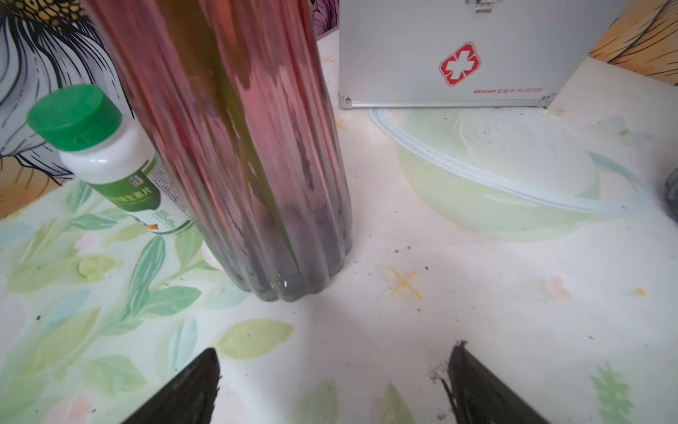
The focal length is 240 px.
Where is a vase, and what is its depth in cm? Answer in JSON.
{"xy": [217, 64], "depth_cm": 8.1}
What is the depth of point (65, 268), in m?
0.20
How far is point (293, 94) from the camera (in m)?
0.09
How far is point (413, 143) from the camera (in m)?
0.26
